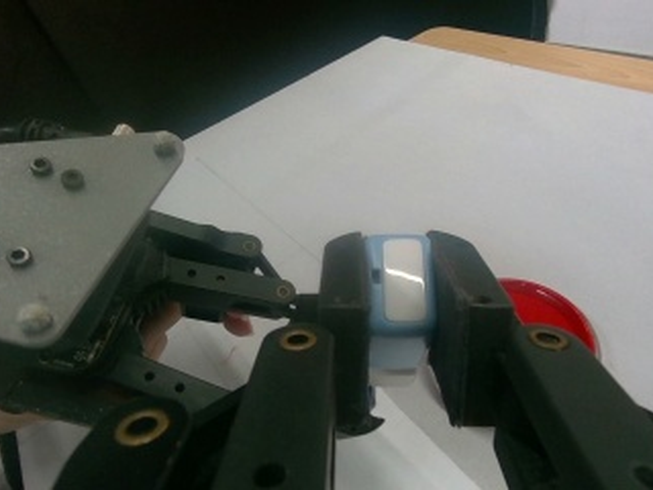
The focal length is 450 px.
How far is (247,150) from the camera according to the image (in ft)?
1.429

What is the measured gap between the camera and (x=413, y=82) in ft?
1.492

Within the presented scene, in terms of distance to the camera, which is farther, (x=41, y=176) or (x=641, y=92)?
(x=641, y=92)

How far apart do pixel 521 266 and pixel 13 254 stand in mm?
240

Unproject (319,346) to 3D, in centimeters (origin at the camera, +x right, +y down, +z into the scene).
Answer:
(-0.1, 1.6, 6.9)

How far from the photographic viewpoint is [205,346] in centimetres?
27.5

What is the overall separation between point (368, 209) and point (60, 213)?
9.55 inches

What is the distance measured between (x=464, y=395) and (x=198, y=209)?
0.340 meters

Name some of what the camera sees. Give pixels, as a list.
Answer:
- pale window (403, 280)

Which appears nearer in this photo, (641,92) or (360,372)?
(360,372)

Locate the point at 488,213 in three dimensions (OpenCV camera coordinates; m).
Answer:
(0.110, -0.021, 0.293)

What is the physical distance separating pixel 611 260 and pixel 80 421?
26.1cm

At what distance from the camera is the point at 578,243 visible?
0.840 feet

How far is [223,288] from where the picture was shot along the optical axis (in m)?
0.163

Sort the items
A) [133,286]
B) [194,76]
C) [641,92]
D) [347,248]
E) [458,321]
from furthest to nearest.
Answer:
1. [194,76]
2. [641,92]
3. [133,286]
4. [347,248]
5. [458,321]

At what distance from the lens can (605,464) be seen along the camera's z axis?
1.76 inches

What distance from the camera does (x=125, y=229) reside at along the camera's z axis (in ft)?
0.354

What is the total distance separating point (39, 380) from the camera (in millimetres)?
134
